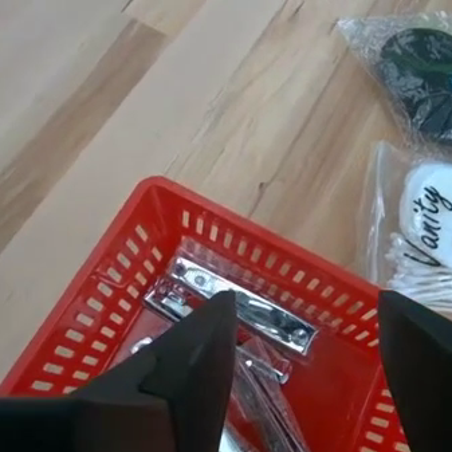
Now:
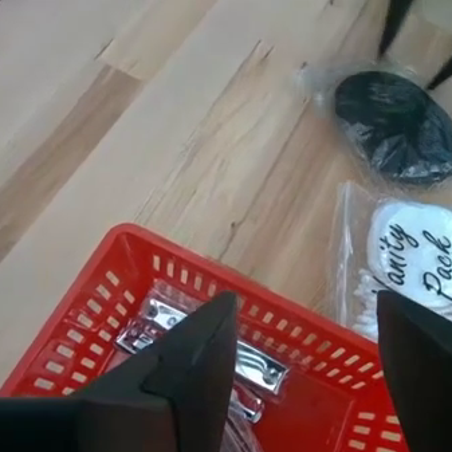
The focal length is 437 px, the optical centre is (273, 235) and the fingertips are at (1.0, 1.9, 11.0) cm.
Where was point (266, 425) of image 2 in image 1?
[294, 387]
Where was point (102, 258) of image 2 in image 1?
[132, 212]
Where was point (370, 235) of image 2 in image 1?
[403, 197]
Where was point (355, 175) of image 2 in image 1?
[390, 134]
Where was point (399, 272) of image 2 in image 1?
[432, 236]
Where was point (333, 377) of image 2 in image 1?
[362, 340]
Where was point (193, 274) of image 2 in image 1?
[223, 230]
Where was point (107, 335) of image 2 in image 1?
[136, 292]
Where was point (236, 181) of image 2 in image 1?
[266, 140]
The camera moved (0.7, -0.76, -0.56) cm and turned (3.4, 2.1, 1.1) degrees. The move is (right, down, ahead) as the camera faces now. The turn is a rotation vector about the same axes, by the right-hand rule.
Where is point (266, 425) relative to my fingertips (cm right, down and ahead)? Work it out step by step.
Match in image 1: (294, 387)
Lens distortion: small
Without the rotation = (294, 387) rotated by (-3.4, -2.1, -1.1) degrees = (281, 416)
Parallax in x = 281 − 266 = 15 px
Pixels from centre = 281 − 273 = 8 px
Depth = (focal length × move right − pixels from centre × move ahead) / parallax = (437 × 0.7 − 8 × (-0.56)) / 15 = (305.9 − (-4.48)) / 15 = 310.38 / 15 = 20.7 cm
Right of the camera = (x − centre x) × depth / focal length = (266 − 273) × 20.7 / 437 = -0.3 cm
Down from the camera = (y − centre y) × depth / focal length = (425 − 235) × 20.7 / 437 = 9.0 cm
From the fingertips = (right, down, depth) − fingertips = (-0.3, 9.0, 20.7) − (1.0, 1.9, 11.0) = (-1.3, 7.1, 9.7) cm
Would closing now pinch that exact spot? no
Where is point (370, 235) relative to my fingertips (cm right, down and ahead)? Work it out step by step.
Match in image 1: (403, 197)
Lens distortion: small
Without the rotation = (403, 197) rotated by (-3.4, -2.1, -1.1) degrees = (385, 221)
Parallax in x = 385 − 370 = 15 px
Pixels from centre = 385 − 273 = 112 px
Depth = (focal length × move right − pixels from centre × move ahead) / parallax = (437 × 0.7 − 112 × (-0.56)) / 15 = (305.9 − (-62.72)) / 15 = 368.62 / 15 = 24.6 cm
Right of the camera = (x − centre x) × depth / focal length = (370 − 273) × 24.6 / 437 = 5.5 cm
Down from the camera = (y − centre y) × depth / focal length = (235 − 235) × 24.6 / 437 = 0.0 cm
From the fingertips = (right, down, depth) − fingertips = (5.5, 0.0, 24.6) − (1.0, 1.9, 11.0) = (4.5, -1.9, 13.6) cm
Would closing now pinch that exact spot? no
